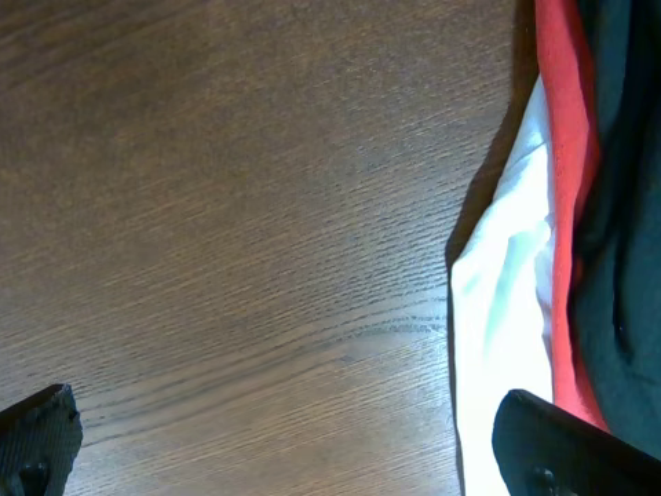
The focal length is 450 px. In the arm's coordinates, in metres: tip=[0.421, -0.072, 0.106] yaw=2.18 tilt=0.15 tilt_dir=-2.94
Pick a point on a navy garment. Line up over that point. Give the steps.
Navy garment: pixel (653, 233)
Where the gripper would land: (273, 246)
Offset right in the image: about 0.153 m
Offset up in the image: about 0.014 m
Image right, in the arm's axes = (cos(yaw), sin(yaw)) = (cos(2.18), sin(2.18)) = (-0.572, 0.820)
Image up, in the arm's axes = (-sin(yaw), cos(yaw)) = (-0.820, -0.572)
Move = offset right * image right + offset up * image up = 0.153 * (-0.572, 0.820) + 0.014 * (-0.820, -0.572) = (-0.099, 0.117) m
Goal = tip + move = (0.421, -0.072) + (-0.099, 0.117) = (0.322, 0.045) m
Length of the move = sqrt((-0.099)^2 + 0.117^2) = 0.153 m
Already lined up (within 0.02 m)? 0.153 >= 0.02, so no
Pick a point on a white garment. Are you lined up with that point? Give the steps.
White garment: pixel (503, 267)
Where the gripper would land: (273, 246)
Offset right in the image: about 0.109 m
Offset up in the image: about -0.010 m
Image right, in the arm's axes = (cos(yaw), sin(yaw)) = (cos(2.18), sin(2.18)) = (-0.572, 0.820)
Image up, in the arm's axes = (-sin(yaw), cos(yaw)) = (-0.820, -0.572)
Move = offset right * image right + offset up * image up = 0.109 * (-0.572, 0.820) + (-0.010) * (-0.820, -0.572) = (-0.054, 0.095) m
Goal = tip + move = (0.421, -0.072) + (-0.054, 0.095) = (0.367, 0.023) m
Length of the move = sqrt((-0.054)^2 + 0.095^2) = 0.109 m
Lined up (within 0.02 m)? 0.109 >= 0.02, so no
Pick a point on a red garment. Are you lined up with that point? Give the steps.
Red garment: pixel (563, 54)
Where the gripper would land: (273, 246)
Offset right in the image: about 0.114 m
Offset up in the image: about 0.083 m
Image right, in the arm's axes = (cos(yaw), sin(yaw)) = (cos(2.18), sin(2.18)) = (-0.572, 0.820)
Image up, in the arm's axes = (-sin(yaw), cos(yaw)) = (-0.820, -0.572)
Move = offset right * image right + offset up * image up = 0.114 * (-0.572, 0.820) + 0.083 * (-0.820, -0.572) = (-0.133, 0.046) m
Goal = tip + move = (0.421, -0.072) + (-0.133, 0.046) = (0.288, -0.026) m
Length of the move = sqrt((-0.133)^2 + 0.046^2) = 0.141 m
Lined up (within 0.02 m)? 0.141 >= 0.02, so no
